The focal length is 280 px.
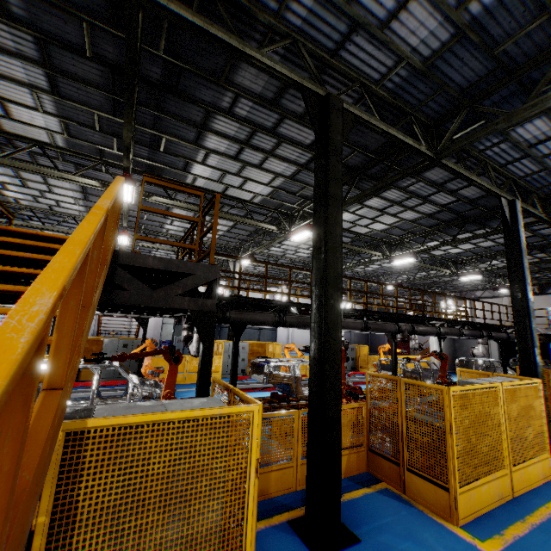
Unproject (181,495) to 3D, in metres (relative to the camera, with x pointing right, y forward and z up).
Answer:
(-0.99, 2.89, -2.31)

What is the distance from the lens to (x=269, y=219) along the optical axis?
15.4 metres

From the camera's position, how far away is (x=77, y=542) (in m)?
2.45

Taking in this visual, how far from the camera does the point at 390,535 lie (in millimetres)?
4414

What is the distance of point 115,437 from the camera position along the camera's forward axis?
261 cm

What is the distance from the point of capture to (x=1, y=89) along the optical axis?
7.54 metres

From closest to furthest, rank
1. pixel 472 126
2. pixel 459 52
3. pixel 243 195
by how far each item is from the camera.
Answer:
pixel 459 52
pixel 472 126
pixel 243 195

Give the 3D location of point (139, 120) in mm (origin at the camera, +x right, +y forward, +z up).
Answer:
(-4130, 8391, 4733)

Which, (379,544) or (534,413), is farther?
(534,413)

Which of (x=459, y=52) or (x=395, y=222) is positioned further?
(x=395, y=222)

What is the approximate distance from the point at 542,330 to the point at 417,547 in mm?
21830

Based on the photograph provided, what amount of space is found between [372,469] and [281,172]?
979 cm

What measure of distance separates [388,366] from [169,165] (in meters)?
15.5

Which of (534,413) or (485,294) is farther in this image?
(485,294)

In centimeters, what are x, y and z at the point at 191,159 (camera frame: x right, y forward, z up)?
(-311, 1021, 429)

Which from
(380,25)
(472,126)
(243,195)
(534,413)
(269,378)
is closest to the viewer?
(380,25)

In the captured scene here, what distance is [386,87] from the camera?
22.5 ft

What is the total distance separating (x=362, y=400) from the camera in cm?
997

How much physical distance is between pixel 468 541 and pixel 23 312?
6.66m

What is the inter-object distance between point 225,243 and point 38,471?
19480mm

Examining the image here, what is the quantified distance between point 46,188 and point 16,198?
9.06 ft

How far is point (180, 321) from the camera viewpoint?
1230 cm

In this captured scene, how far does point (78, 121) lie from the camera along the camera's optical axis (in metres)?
8.59
